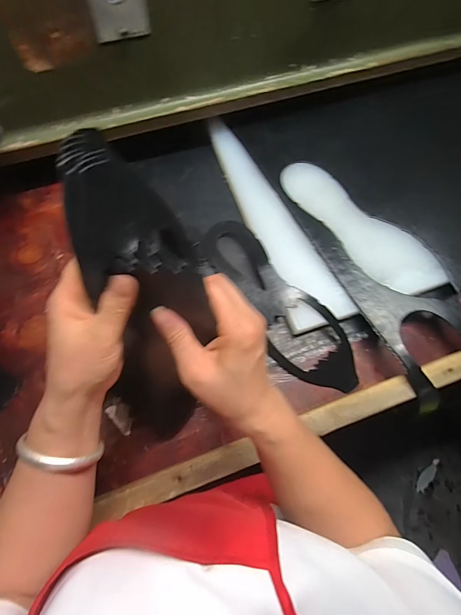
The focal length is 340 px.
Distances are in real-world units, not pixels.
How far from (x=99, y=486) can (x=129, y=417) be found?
9.1cm

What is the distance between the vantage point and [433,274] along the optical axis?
49.1 cm

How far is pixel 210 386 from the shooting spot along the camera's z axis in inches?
9.64

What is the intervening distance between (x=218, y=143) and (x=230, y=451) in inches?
18.63

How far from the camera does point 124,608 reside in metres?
0.201

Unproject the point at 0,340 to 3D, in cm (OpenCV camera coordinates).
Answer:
(-32.7, 4.8, 47.1)

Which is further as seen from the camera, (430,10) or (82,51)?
(430,10)

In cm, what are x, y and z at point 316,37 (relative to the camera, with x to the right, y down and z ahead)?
(12.3, -38.6, 49.4)

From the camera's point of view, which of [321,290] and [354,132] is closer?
[321,290]

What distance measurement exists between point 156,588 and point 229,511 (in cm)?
9.1

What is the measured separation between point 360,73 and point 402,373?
0.476 metres

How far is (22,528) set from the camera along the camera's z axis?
267 mm

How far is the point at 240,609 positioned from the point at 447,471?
1.334 m

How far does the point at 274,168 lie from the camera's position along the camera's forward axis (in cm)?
55.2

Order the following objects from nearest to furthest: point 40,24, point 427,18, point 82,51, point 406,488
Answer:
point 40,24 < point 82,51 < point 427,18 < point 406,488

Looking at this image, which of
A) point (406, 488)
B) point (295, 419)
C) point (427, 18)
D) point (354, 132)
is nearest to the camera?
point (295, 419)

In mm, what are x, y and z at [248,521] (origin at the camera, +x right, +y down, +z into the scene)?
(14, 176, 273)

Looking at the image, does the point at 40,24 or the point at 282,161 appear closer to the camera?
the point at 40,24

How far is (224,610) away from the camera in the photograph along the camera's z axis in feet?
0.679

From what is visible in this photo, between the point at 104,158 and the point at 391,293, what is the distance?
416 mm

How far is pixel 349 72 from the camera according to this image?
548 mm

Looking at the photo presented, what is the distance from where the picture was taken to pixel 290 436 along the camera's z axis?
283 mm

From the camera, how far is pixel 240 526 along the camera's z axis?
0.266 meters
